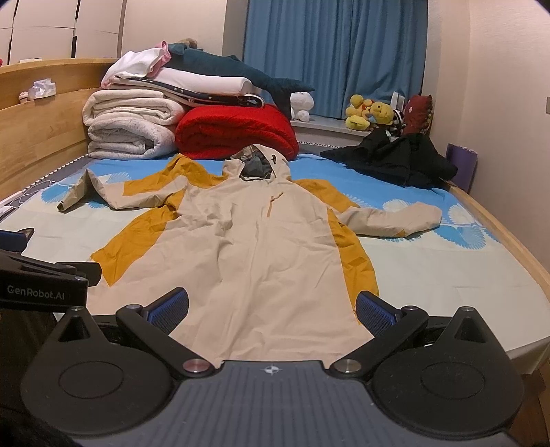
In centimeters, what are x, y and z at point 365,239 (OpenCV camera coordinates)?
(23.9, 2.4, 64.4)

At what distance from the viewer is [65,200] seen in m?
0.616

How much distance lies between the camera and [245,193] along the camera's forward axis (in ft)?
2.550

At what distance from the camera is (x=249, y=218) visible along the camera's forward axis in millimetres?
665

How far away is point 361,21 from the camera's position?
1.642m

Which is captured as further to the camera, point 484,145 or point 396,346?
point 484,145

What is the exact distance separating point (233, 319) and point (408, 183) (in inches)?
41.66

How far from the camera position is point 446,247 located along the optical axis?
2.101ft

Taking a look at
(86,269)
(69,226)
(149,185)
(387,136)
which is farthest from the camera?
(387,136)

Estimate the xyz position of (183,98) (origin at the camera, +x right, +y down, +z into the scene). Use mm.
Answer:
(-449, -653, 1100)

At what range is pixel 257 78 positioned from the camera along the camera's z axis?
115.5 centimetres

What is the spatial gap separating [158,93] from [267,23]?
1.416 metres

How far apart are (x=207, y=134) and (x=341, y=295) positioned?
37.67 inches

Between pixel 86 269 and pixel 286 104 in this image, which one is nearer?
pixel 86 269

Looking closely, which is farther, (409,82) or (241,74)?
(409,82)

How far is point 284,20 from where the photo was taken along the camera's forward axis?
5.609 ft

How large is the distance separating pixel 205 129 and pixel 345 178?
0.657m

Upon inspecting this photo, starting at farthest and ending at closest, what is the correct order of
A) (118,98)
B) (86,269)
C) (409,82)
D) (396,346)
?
(409,82) > (118,98) > (86,269) > (396,346)

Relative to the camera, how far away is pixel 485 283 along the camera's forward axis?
0.493 m

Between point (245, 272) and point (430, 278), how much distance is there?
42.4cm

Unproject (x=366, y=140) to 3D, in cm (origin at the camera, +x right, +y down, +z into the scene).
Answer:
(51.2, -49.5, 130.1)

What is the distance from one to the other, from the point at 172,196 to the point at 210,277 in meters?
0.355

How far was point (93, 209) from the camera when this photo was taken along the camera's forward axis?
664 millimetres
